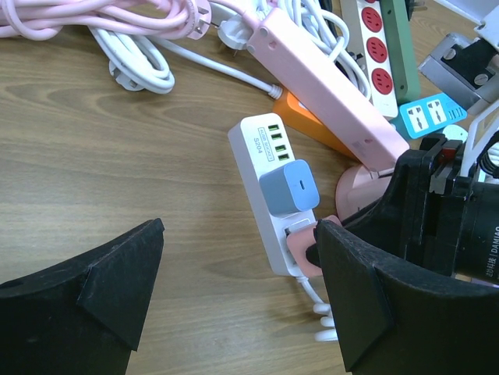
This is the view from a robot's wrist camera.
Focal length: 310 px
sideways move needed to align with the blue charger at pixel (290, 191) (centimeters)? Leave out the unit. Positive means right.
+3.7
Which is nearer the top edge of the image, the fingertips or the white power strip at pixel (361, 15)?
the white power strip at pixel (361, 15)
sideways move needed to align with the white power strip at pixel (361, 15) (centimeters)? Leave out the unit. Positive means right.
+15.2
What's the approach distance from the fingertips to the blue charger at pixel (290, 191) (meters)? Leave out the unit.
0.074
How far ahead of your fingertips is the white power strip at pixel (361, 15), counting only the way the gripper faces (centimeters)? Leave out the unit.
34.9
